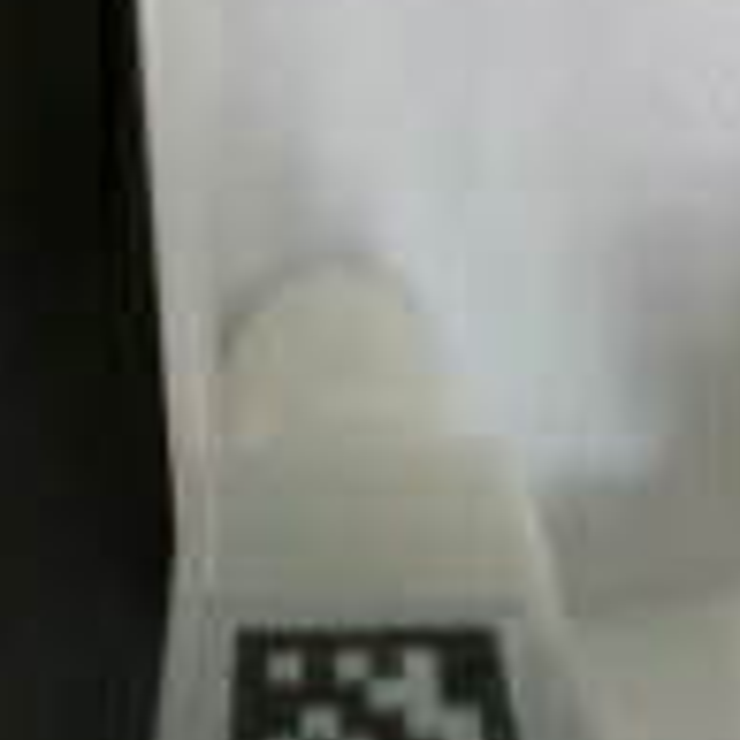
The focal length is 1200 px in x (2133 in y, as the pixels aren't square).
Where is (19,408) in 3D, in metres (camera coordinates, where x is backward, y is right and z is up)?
(-0.145, -0.043, -0.003)

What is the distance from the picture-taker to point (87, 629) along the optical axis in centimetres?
15.1

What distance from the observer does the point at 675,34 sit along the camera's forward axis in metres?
0.143

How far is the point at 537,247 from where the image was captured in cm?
14.7

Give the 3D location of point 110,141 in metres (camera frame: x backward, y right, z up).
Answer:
(-0.140, -0.030, 0.015)

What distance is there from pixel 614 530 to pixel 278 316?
46 millimetres

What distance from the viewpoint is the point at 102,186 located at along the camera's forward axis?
0.463ft

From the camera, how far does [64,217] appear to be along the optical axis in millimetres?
141

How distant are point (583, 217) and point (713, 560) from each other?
32 millimetres

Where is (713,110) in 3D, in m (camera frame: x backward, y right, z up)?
(-0.145, 0.040, 0.017)

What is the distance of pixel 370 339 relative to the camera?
13.8cm

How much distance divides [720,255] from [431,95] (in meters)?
0.037

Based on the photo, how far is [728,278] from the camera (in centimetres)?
14.9

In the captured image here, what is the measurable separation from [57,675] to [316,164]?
0.165 feet

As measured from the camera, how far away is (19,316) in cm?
14.3

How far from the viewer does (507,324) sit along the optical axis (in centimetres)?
14.8

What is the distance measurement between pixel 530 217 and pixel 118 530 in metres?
0.055
